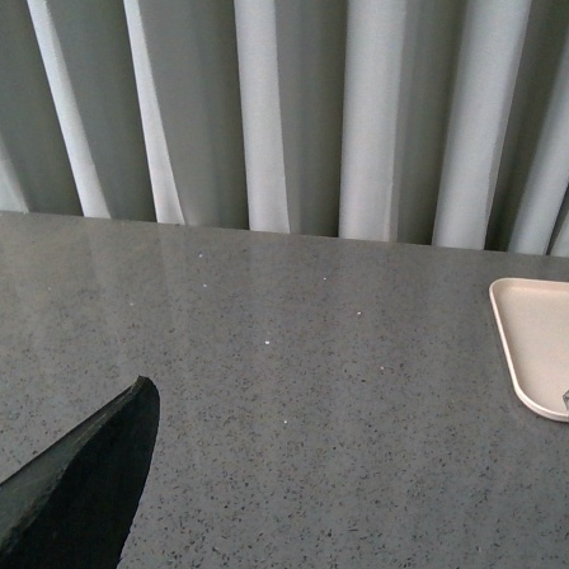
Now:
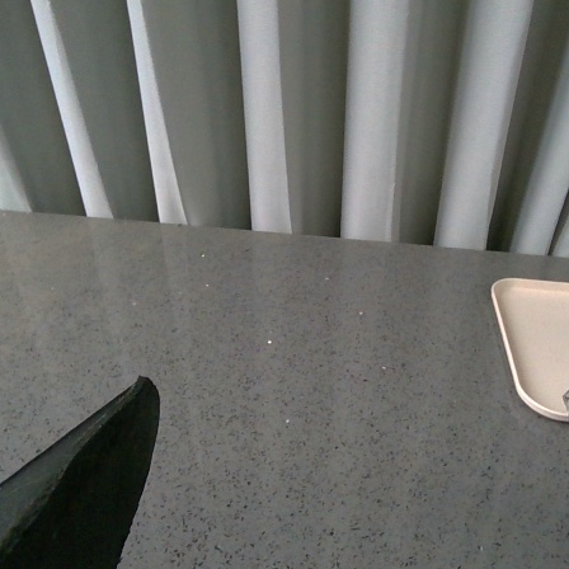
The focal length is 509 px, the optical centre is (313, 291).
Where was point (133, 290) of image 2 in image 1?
[131, 290]
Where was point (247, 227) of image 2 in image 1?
[244, 227]
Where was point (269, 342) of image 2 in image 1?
[267, 342]
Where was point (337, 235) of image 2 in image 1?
[335, 235]
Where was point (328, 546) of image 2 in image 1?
[326, 548]
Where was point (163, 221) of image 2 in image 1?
[160, 221]
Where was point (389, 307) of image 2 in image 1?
[387, 307]
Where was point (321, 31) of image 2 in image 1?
[319, 30]
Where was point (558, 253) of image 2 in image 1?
[556, 252]
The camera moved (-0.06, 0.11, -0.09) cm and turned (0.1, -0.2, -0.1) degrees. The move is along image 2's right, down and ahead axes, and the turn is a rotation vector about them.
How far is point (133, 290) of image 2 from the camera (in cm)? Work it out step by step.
Match in image 1: (131, 290)
Lens distortion: small
With the camera's turn undone = (131, 290) rotated by (-0.1, 0.2, 0.1) degrees = (133, 291)
Disparity in y = 291 − 290 = 1 px, too small to triangulate
Depth by eye ≈ 58.0 cm
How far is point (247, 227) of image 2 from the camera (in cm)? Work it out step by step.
Match in image 1: (244, 227)
Lens distortion: small
With the camera's turn undone = (244, 227) rotated by (-0.1, 0.2, 0.1) degrees = (246, 228)
Disparity in x = 246 − 247 = -1 px, too small to triangulate
Depth by eye ≈ 75.8 cm
